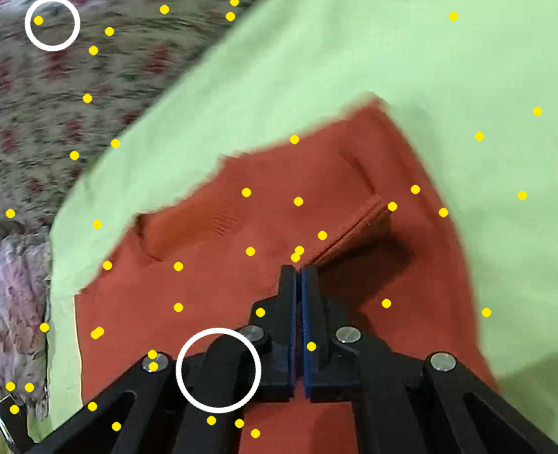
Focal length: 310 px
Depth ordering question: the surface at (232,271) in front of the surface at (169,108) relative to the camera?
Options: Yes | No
Yes

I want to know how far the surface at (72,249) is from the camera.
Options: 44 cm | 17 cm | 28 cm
44 cm

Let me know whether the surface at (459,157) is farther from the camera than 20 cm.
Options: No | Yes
No

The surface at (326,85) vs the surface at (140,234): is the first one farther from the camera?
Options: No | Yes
No

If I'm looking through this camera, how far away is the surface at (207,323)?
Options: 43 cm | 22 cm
22 cm

